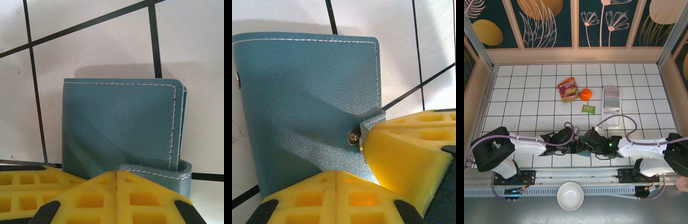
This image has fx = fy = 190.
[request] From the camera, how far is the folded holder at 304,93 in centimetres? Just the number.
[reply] 7.9
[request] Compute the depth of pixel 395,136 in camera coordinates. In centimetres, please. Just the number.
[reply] 7.6
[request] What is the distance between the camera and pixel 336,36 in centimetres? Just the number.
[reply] 8.7
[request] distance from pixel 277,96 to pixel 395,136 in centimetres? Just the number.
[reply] 5.0
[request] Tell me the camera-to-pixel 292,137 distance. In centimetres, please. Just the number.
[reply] 7.7
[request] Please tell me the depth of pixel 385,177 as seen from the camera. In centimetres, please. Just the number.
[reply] 8.1
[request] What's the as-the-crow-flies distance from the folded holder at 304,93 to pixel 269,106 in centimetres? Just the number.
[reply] 1.6
